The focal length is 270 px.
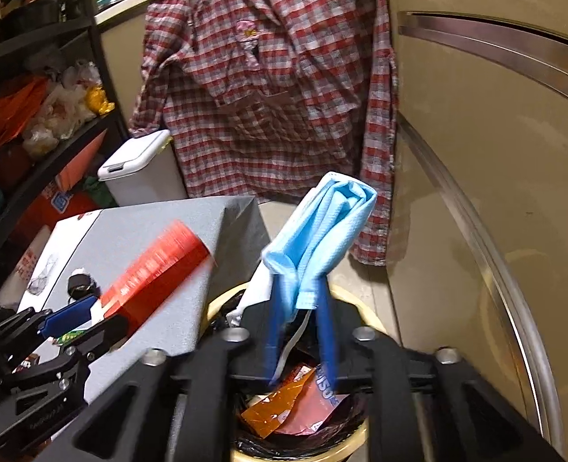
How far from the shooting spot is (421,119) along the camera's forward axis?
31.0cm

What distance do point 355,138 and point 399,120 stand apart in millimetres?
139

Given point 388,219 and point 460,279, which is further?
point 388,219

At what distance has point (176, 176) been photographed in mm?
874

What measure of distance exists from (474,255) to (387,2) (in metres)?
0.408

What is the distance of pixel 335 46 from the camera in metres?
0.400

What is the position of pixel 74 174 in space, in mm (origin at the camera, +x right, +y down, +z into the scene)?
(-638, -159, 627)

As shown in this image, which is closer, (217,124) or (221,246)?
(221,246)

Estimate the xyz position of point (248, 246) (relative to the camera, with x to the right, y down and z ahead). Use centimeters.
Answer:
(-7.7, 3.5, 59.5)

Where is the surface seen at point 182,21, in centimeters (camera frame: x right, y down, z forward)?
(-30.4, -59.5, 56.6)

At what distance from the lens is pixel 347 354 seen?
0.250 ft

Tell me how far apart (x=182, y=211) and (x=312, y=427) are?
1.548 feet

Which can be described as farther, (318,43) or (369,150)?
(369,150)

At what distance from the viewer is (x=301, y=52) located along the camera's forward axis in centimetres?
42.7

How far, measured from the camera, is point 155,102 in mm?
730

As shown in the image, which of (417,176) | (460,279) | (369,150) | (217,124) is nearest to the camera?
(460,279)

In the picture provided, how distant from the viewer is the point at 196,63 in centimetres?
65.3

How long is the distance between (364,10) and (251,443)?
0.681 m

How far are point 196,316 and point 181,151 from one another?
26.03 inches

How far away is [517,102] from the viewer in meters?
0.122

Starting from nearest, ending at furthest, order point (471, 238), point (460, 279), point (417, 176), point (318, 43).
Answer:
point (471, 238) < point (460, 279) < point (417, 176) < point (318, 43)

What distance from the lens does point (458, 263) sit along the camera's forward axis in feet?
0.823

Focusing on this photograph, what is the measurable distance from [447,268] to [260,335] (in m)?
0.282
